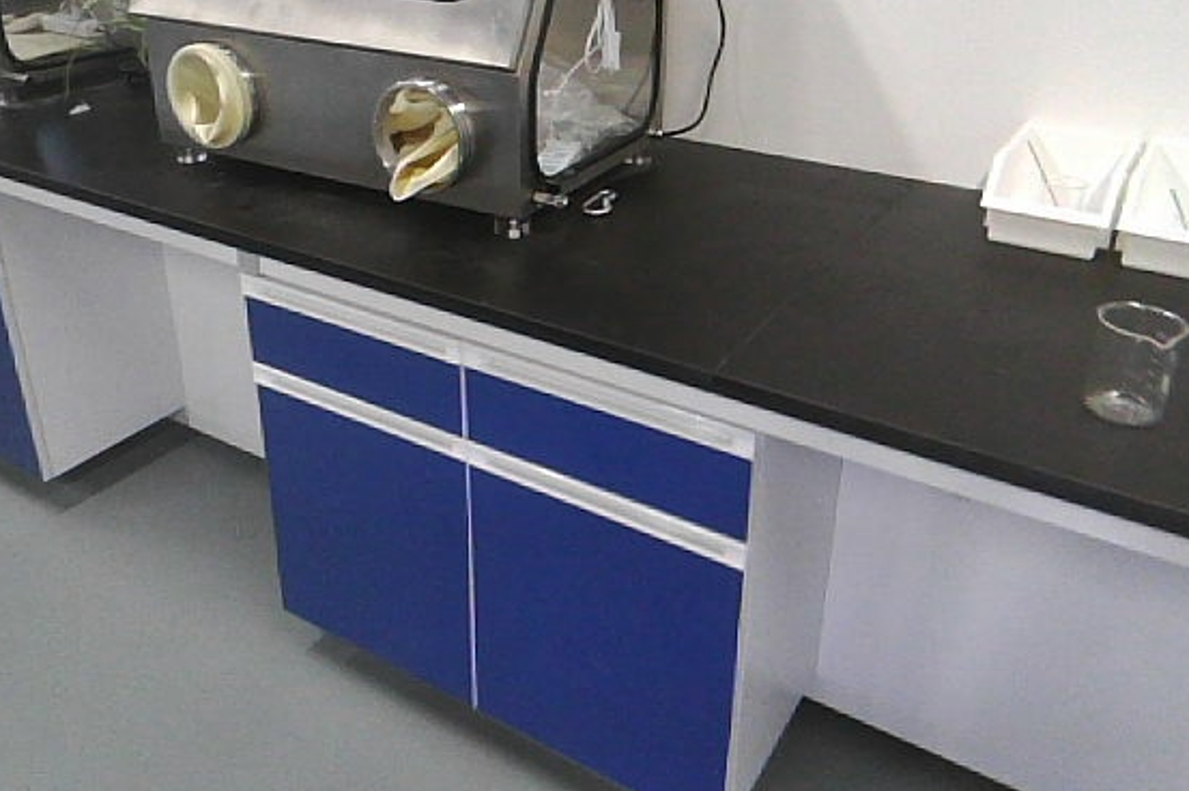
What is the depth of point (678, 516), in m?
1.289
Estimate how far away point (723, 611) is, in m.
1.305
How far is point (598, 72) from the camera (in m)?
1.949
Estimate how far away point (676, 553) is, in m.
1.305
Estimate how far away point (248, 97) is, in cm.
160.5
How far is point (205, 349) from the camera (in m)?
2.316
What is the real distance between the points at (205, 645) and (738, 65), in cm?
133.6
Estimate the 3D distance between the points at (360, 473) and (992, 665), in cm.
96.1
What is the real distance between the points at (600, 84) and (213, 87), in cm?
67.9
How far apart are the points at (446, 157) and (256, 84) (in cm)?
35.5
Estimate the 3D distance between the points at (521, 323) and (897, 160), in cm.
75.0
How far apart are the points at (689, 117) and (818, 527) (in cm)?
74.2
